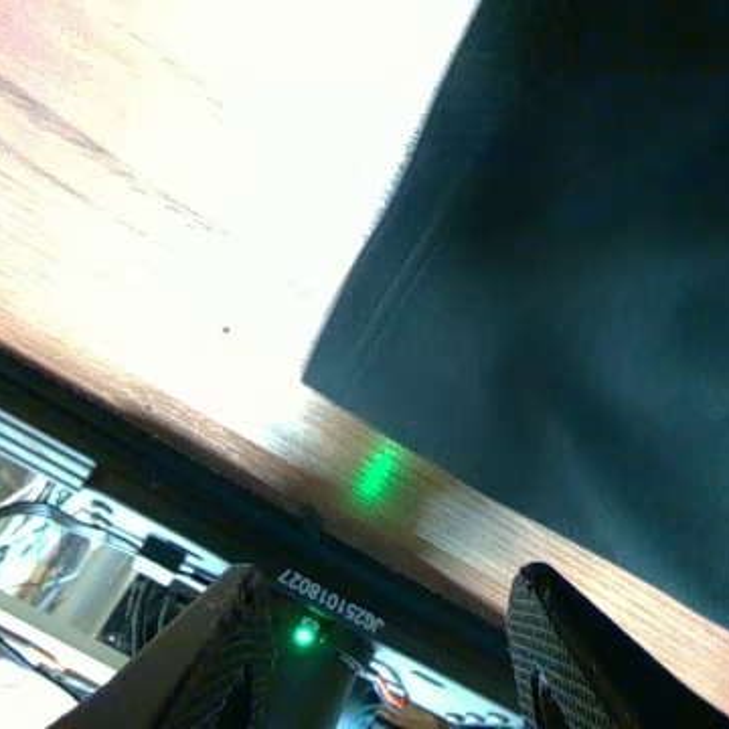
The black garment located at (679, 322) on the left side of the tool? No
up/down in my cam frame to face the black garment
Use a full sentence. As shown by the wrist cam, the gripper reaches the black garment in aim by moving up.
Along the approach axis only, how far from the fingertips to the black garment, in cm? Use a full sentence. Ignoring sideways offset, the black garment is ahead of the fingertips along the gripper's pointing direction by 3.5 centimeters.
